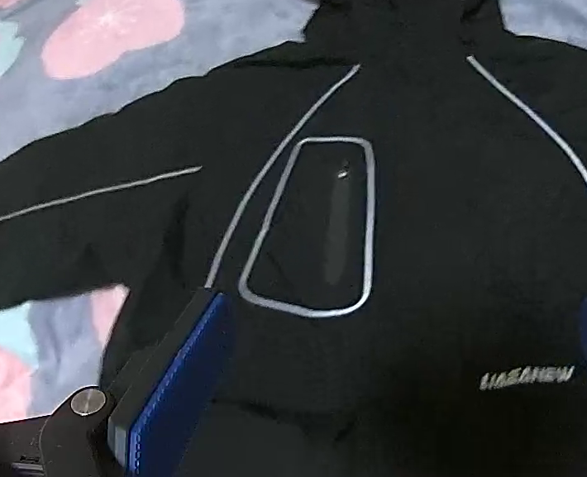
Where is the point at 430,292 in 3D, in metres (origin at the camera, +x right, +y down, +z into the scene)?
(0.100, 0.041, 0.375)

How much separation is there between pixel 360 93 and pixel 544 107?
0.170 m

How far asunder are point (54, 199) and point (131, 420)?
1.573 feet

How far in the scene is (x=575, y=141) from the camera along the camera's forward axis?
1.275ft

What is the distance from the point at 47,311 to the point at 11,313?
51 mm

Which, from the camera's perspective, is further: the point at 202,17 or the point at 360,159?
the point at 202,17

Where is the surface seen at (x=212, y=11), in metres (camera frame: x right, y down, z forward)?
(-0.116, -0.287, 0.625)

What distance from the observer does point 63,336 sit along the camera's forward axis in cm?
46.6

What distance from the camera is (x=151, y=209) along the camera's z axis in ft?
1.523

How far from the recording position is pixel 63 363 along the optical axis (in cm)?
45.4

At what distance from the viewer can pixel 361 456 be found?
335mm

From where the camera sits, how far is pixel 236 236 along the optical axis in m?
0.431

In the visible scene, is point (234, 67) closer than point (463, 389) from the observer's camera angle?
No

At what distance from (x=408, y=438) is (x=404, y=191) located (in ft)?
0.638

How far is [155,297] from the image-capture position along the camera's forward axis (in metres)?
0.420

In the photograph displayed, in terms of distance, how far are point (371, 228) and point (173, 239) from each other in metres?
0.172

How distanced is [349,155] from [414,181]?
62mm

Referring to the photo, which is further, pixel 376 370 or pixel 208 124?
pixel 208 124

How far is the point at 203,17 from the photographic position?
62.6 cm

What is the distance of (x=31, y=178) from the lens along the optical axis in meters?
0.522

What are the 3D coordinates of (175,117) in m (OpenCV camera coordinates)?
(-0.124, -0.119, 0.514)
